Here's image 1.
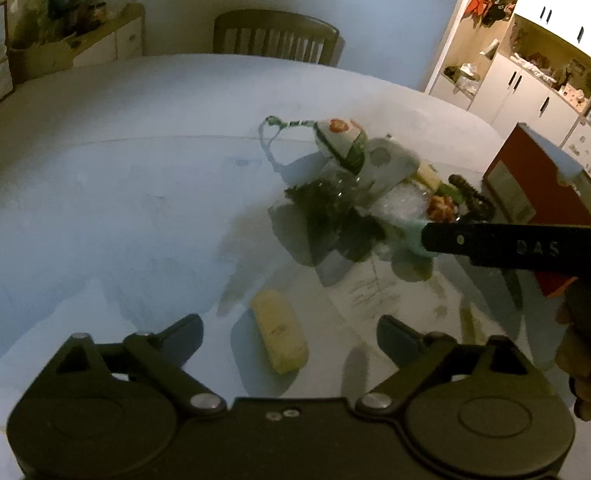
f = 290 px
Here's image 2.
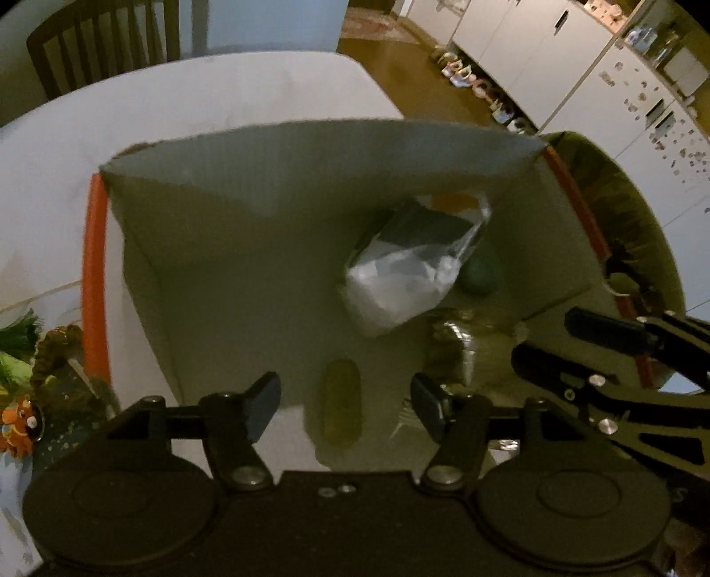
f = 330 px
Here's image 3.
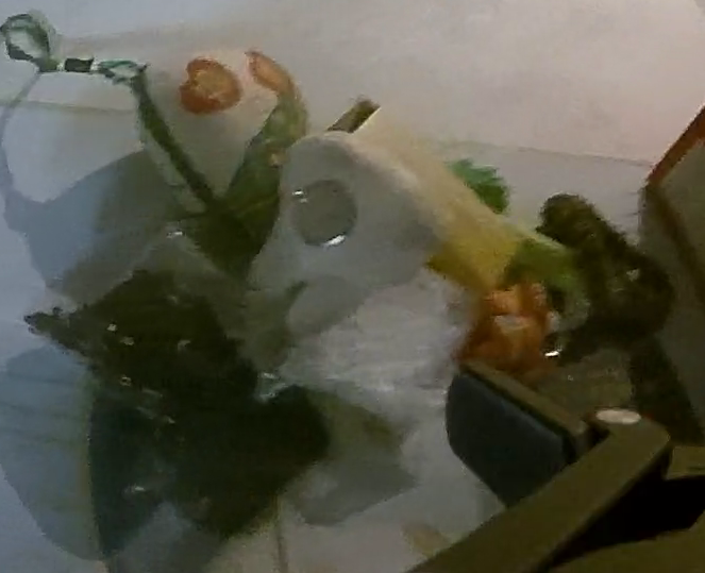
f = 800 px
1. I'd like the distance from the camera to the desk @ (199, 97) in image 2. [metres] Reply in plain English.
Close to 0.270 meters.
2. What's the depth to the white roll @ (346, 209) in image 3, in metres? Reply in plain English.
Looks like 0.213 meters.
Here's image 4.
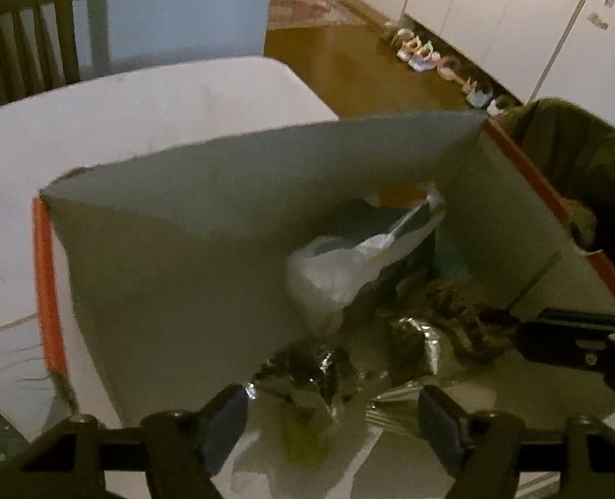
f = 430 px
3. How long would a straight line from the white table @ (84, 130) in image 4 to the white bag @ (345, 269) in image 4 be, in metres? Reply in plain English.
My estimate is 0.296 meters.
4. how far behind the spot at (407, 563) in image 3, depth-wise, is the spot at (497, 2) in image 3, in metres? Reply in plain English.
0.221 meters more distance.
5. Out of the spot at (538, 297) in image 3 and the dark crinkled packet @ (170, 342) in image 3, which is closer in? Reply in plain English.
the dark crinkled packet @ (170, 342) in image 3
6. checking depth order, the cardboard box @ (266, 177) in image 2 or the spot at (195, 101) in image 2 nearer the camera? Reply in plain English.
Looks like the cardboard box @ (266, 177) in image 2.
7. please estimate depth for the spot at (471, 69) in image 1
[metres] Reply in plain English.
Close to 2.025 meters.
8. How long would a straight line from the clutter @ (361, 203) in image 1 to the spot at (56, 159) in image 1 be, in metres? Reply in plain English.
The distance is about 0.315 meters.
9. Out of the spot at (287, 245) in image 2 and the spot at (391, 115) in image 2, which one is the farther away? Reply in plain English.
The spot at (391, 115) in image 2 sits farther back.
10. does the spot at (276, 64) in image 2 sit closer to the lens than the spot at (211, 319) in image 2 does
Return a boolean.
false
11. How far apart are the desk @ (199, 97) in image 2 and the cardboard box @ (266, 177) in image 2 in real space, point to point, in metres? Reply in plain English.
About 0.212 meters.
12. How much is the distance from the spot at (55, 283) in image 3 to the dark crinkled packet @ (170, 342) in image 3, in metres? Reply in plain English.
Roughly 0.046 meters.
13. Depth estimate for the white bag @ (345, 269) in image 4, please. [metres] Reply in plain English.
It's roughly 0.216 meters from the lens.
